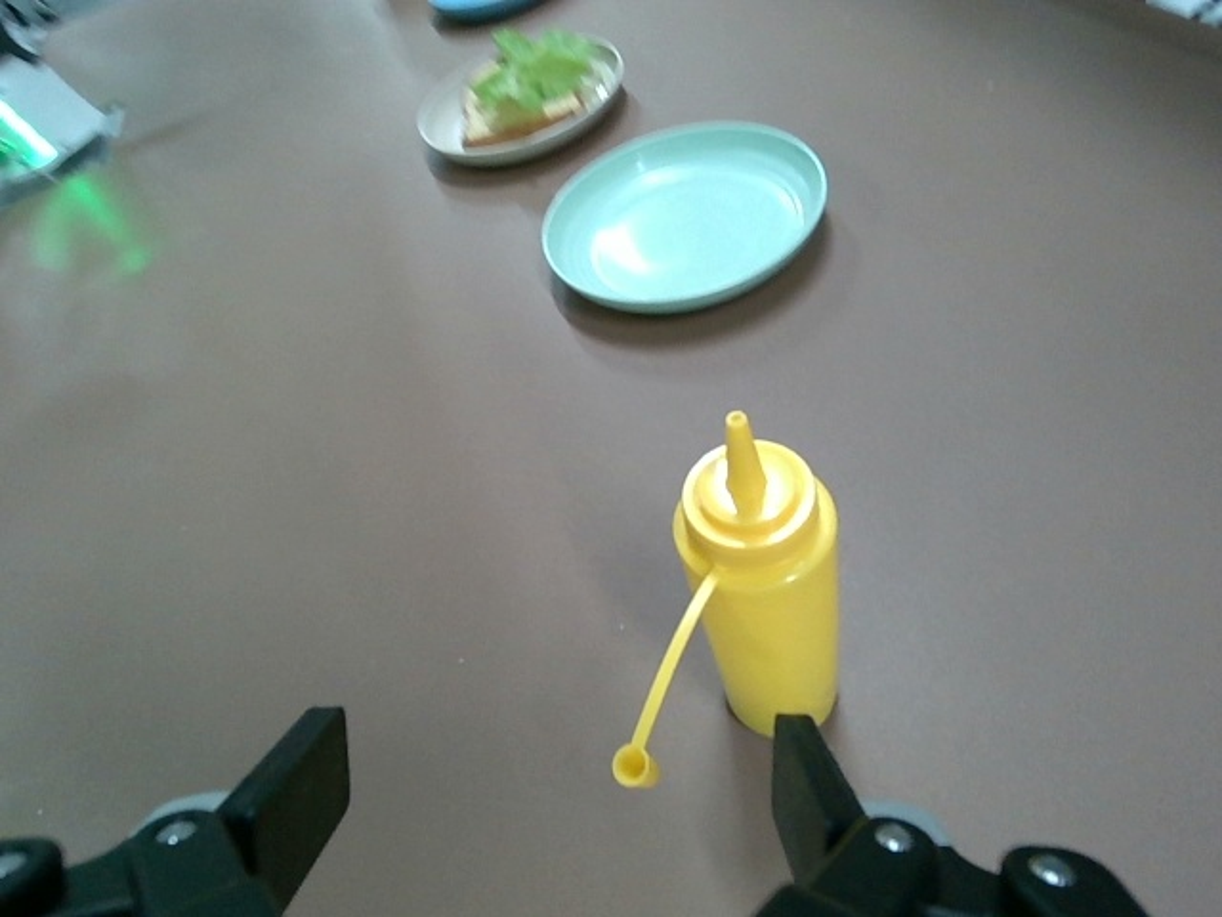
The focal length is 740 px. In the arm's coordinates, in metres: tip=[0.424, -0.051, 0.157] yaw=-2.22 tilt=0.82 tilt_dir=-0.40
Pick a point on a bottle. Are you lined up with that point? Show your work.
Bottle: pixel (758, 595)
Where the gripper would land, going straight down: (692, 862)
Error right in the picture ≈ 0.045 m
Error up in the picture ≈ 0.043 m
Picture right, in the arm's axes = (cos(yaw), sin(yaw)) = (cos(-2.22), sin(-2.22)) = (-0.605, -0.797)
Picture up, in the arm's axes = (-sin(yaw), cos(yaw)) = (0.797, -0.605)
Move = error right × picture right + error up × picture up = 0.045 × (-0.605, -0.797) + 0.043 × (0.797, -0.605) = (0.007, -0.062) m
Goal = tip + move = (0.424, -0.051) + (0.007, -0.062) = (0.431, -0.113) m
Distance to move = √(0.007² + (-0.062)²) = 0.062 m
Lined up (within 0.02 m)? 0.062 ≥ 0.02, so no
